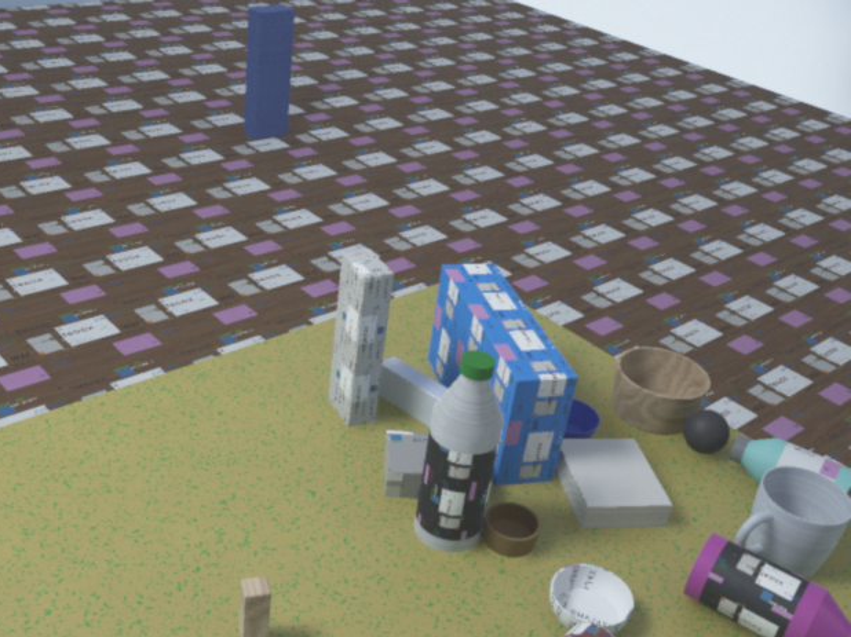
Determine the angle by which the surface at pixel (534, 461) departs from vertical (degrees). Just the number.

0

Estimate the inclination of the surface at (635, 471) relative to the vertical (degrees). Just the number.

90

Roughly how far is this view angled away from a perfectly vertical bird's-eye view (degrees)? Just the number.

60

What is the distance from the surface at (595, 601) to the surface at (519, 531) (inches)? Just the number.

4.1

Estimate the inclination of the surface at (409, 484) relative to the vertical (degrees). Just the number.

0

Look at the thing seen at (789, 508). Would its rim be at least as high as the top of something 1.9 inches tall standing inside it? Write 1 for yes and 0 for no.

1

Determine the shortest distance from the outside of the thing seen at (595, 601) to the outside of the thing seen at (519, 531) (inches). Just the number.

1.8

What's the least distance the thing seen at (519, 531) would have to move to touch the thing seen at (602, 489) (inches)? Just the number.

2.1

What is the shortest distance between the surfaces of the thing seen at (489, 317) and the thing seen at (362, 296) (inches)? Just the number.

3.8

